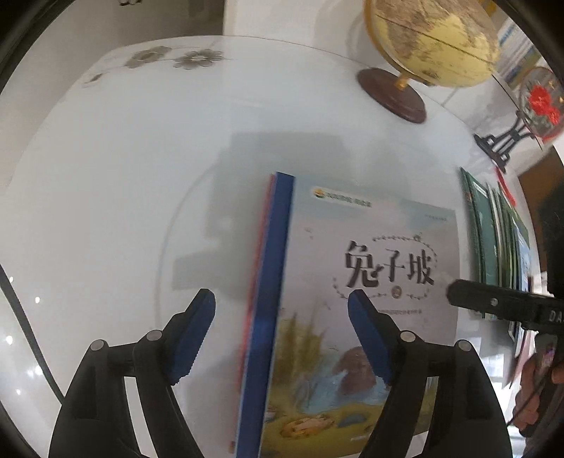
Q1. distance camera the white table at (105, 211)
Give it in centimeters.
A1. Roughly 13.3 centimeters.

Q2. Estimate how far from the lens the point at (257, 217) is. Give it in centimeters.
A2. Roughly 15.6 centimeters.

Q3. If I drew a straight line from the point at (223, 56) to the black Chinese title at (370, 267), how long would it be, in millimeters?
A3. Roughly 328 millimeters.

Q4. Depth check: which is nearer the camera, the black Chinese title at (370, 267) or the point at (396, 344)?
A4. The point at (396, 344).

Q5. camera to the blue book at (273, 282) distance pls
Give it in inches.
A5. Roughly 5.3 inches.

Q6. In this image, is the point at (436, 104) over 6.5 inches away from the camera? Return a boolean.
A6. True

